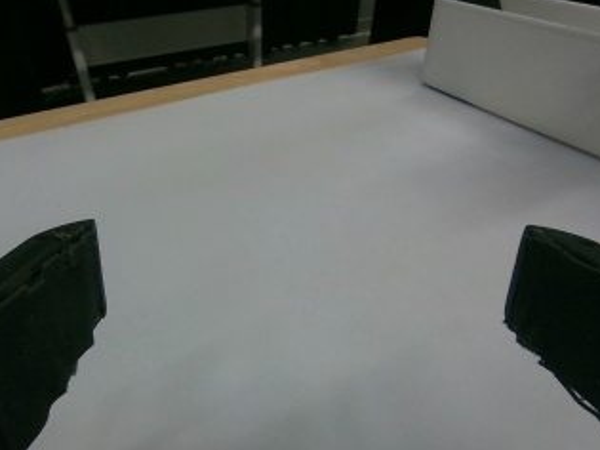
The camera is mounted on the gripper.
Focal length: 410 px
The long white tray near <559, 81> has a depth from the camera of 37.8 cm.
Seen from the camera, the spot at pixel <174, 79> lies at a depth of 203.1 cm.
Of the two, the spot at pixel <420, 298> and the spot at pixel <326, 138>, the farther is the spot at pixel <326, 138>.
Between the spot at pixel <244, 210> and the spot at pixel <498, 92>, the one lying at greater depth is the spot at pixel <498, 92>.
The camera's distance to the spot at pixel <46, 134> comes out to 37.3 cm.
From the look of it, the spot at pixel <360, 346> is 21.7 cm from the camera.
